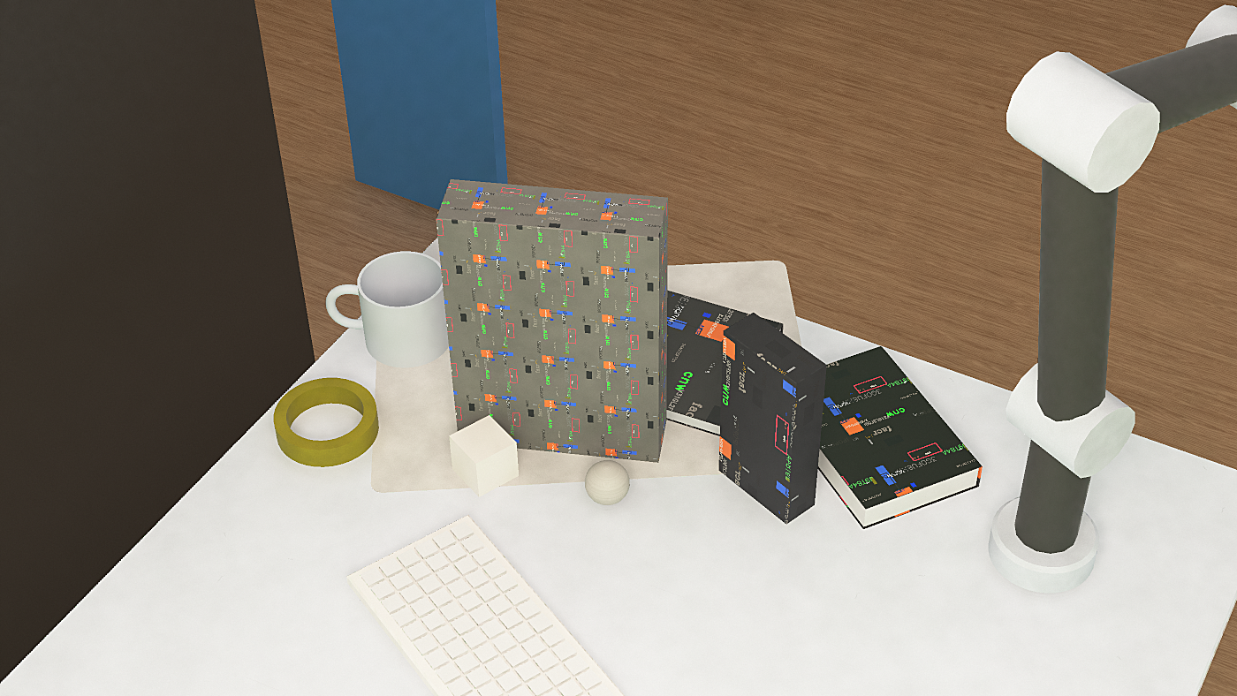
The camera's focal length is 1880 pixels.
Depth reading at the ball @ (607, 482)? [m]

approx. 1.75 m

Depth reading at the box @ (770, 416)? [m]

approx. 1.69 m

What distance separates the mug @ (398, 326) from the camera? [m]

approx. 1.89 m

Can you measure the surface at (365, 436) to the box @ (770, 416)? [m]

approx. 0.41 m

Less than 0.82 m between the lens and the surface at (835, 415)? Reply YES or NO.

NO

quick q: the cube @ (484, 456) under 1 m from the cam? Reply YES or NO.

NO

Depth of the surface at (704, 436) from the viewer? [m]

approx. 1.85 m

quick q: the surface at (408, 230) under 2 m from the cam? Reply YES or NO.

NO

